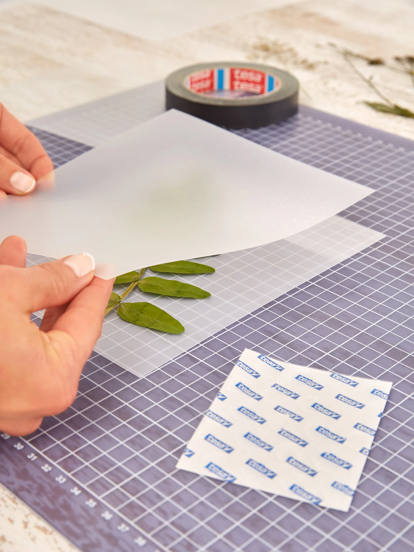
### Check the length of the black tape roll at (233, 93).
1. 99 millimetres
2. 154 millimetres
1. 99 millimetres

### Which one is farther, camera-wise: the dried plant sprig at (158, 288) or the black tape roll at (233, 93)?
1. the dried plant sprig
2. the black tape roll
2. the black tape roll

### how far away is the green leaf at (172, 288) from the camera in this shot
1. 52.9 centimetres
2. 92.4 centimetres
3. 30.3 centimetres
1. 52.9 centimetres

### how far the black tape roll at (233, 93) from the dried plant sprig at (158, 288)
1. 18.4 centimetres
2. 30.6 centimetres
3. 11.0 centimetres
2. 30.6 centimetres

